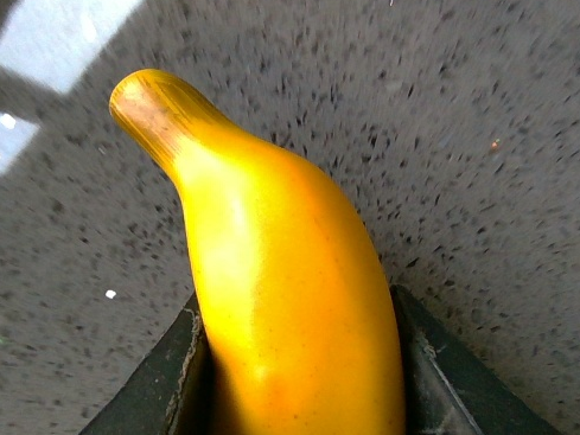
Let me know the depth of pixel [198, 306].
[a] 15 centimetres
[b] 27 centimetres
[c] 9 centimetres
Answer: c
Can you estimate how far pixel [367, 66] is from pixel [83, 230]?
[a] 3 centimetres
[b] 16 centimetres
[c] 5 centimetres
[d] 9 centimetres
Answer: d
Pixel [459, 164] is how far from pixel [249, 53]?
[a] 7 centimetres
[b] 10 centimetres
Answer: a
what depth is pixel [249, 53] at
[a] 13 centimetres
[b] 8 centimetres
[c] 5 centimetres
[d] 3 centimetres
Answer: a
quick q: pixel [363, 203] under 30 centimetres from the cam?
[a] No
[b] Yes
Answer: b
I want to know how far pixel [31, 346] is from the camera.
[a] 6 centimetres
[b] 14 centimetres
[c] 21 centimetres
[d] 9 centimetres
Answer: b
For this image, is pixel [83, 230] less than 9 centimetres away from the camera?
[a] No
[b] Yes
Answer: a
